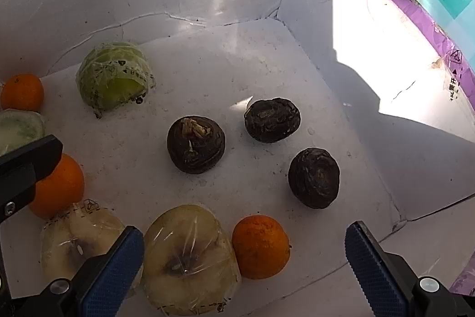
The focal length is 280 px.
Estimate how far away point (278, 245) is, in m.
0.149
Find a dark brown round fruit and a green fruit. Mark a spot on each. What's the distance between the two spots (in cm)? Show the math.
Dark brown round fruit: pixel (313, 176), depth ~ 17.7 cm
Green fruit: pixel (113, 75), depth ~ 17.7 cm
Difference across the image ~ 15.3 cm
Depth difference = 17.7 - 17.7 = 0.0 cm
Straight-line distance = sqrt(difference across the image**2 + depth difference**2) = sqrt(15.3**2 + 0.0**2) = 15.3 cm
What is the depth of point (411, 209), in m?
0.189
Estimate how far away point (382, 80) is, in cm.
19.2
